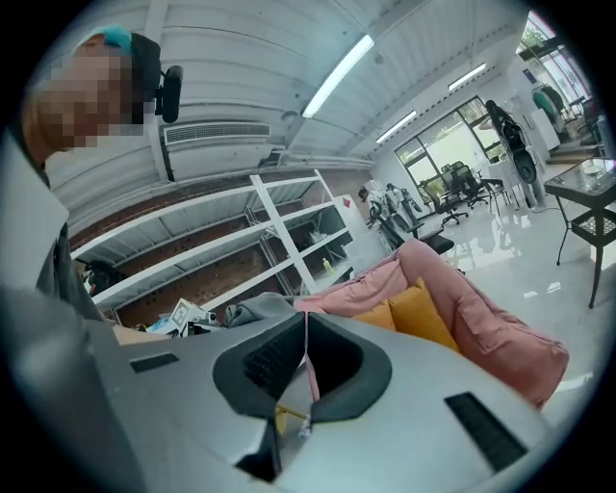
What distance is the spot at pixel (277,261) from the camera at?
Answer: 196.4 cm
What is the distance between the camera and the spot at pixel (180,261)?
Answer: 91.0 cm
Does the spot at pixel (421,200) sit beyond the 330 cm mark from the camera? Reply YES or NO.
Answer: YES
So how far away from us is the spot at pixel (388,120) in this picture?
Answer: 256.1 cm
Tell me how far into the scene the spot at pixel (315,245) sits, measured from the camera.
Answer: 169.1 cm
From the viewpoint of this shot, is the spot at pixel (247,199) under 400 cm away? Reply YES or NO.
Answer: YES
